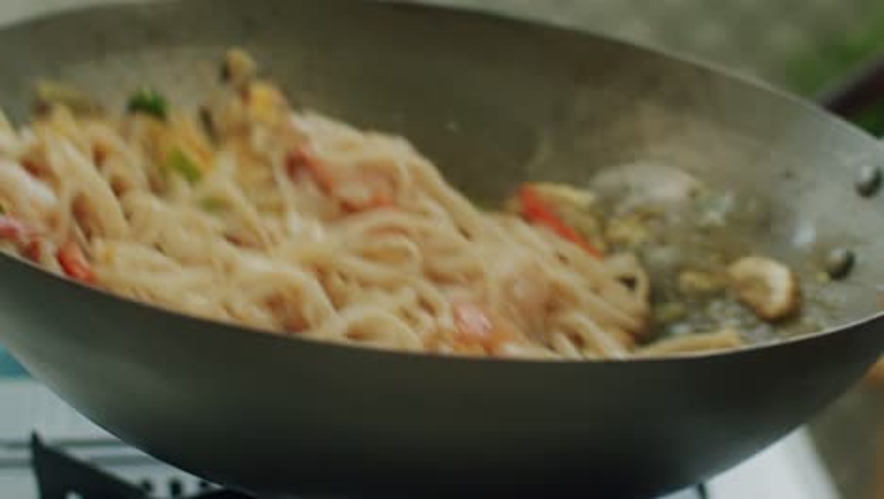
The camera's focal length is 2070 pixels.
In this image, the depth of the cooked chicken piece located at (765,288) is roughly 77.0 cm.
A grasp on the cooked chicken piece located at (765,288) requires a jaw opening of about 2.0 cm.
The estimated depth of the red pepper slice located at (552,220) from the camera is 82.5 cm.
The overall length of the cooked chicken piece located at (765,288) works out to 2.9 cm.
